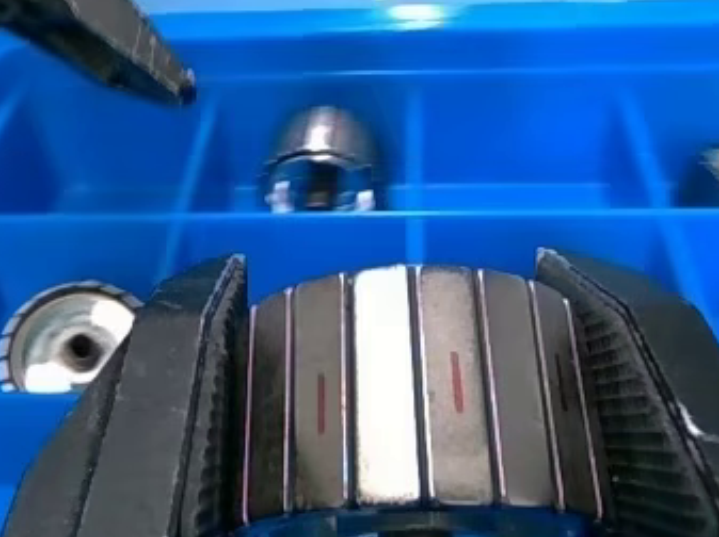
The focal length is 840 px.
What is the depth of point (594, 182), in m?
0.227
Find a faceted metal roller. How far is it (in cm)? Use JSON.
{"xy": [419, 425], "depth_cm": 7.0}
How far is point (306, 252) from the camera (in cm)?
19.3
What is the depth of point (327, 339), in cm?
7.9
